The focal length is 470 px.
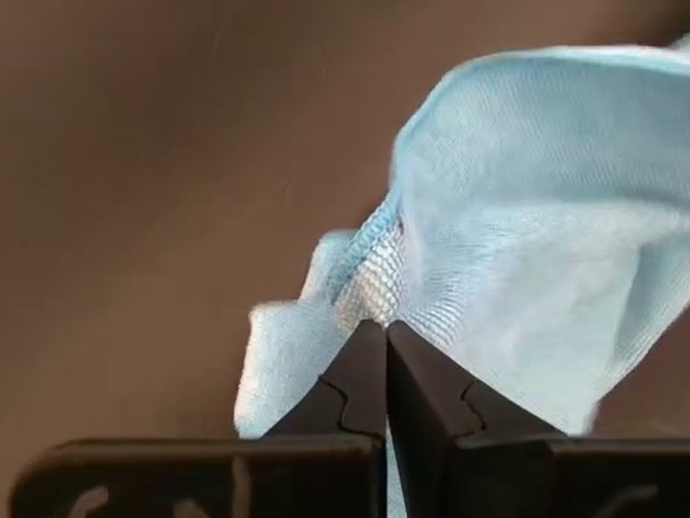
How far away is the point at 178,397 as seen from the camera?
0.637ft

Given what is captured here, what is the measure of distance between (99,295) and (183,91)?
106mm

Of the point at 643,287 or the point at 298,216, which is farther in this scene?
the point at 298,216

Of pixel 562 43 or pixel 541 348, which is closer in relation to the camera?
pixel 541 348

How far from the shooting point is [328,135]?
0.232 m

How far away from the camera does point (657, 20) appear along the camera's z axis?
280 millimetres

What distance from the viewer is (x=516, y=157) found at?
170 millimetres

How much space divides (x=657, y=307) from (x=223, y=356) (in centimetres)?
17.3

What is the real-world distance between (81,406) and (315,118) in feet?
0.548

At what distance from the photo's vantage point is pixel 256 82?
0.769 ft

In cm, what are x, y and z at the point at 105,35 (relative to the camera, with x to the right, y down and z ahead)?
(-12.0, -11.2, 23.1)

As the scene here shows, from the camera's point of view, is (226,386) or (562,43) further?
(562,43)

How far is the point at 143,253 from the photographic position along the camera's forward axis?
0.207 m

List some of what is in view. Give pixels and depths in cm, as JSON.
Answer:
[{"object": "towel", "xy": [373, 288], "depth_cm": 14.1}]

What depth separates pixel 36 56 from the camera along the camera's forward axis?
223 mm

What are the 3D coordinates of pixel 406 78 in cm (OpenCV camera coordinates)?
(3.2, -9.5, 24.6)

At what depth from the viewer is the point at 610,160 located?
0.569 feet

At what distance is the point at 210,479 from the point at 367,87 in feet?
0.765
